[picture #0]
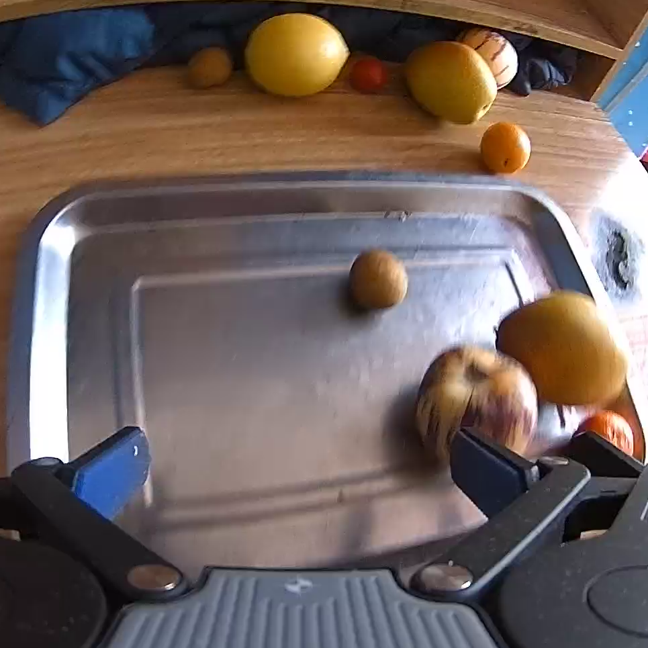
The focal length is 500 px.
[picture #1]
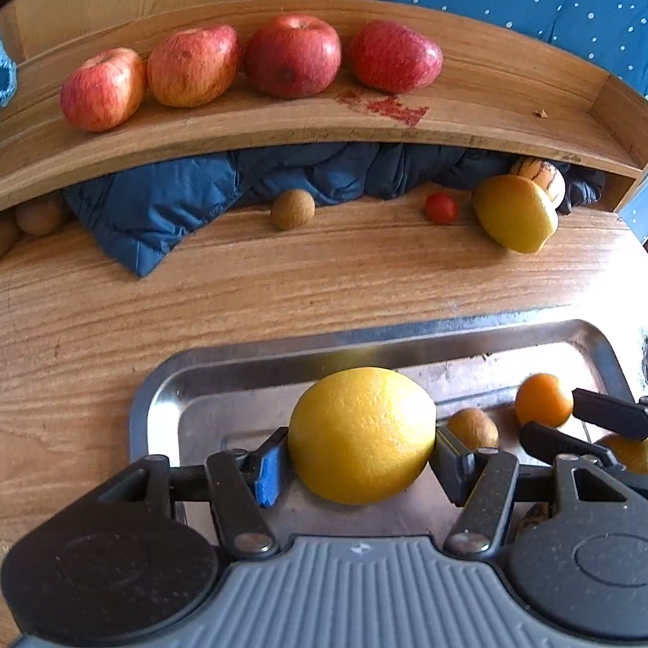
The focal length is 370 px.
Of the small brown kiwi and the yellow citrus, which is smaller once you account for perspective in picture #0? The small brown kiwi
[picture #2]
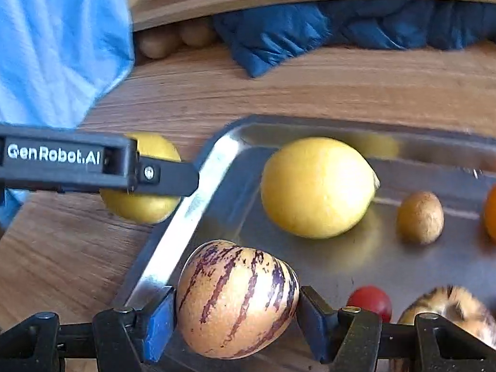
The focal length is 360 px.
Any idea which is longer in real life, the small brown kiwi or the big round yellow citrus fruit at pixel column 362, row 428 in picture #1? The big round yellow citrus fruit
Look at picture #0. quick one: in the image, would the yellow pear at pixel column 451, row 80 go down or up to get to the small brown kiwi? Down
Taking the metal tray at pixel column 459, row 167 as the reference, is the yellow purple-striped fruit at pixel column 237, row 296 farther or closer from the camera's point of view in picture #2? Closer
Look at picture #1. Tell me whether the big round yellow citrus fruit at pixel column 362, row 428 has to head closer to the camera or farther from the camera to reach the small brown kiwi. Farther
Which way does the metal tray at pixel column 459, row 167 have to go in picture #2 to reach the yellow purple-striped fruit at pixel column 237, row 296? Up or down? Down
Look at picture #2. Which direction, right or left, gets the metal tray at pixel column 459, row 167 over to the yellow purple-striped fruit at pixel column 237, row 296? Left
